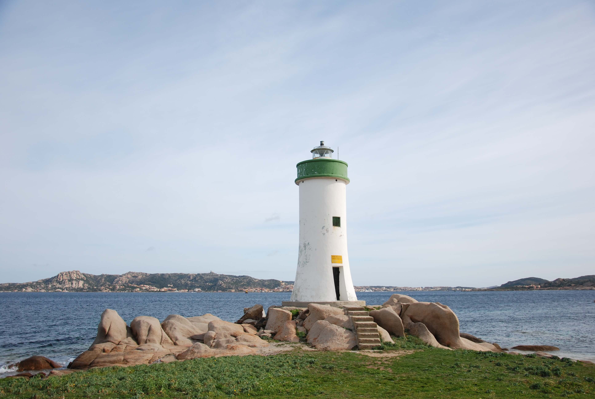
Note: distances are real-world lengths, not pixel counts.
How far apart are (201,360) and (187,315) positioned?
4598cm

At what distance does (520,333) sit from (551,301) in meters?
58.9

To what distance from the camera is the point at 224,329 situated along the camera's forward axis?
17203 mm

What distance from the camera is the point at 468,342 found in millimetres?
18672

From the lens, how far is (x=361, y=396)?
8.93 meters

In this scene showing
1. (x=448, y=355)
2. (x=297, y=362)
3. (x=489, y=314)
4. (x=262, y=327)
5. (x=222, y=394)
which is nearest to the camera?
(x=222, y=394)

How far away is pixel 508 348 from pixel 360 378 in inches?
667

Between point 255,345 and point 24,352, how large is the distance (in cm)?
1744

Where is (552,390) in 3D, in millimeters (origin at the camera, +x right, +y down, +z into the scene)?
(6012, 4508, 9680)

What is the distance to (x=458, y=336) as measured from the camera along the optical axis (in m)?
17.7

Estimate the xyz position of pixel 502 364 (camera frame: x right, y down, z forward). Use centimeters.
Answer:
(631, 506, 1262)

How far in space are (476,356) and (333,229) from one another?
7.72 metres

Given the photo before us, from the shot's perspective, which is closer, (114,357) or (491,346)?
(114,357)

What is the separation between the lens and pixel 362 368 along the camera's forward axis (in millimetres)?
11547

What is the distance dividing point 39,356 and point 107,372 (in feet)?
30.5

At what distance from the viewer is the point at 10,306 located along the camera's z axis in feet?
252

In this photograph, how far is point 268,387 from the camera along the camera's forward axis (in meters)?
9.47

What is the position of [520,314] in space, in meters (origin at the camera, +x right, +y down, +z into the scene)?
(26.60, 13.65, 48.91)

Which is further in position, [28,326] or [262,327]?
[28,326]

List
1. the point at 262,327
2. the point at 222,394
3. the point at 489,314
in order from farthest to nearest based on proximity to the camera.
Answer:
the point at 489,314
the point at 262,327
the point at 222,394

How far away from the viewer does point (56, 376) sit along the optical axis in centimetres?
1172

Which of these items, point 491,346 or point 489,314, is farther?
point 489,314

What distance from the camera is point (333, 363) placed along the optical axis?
12.0m
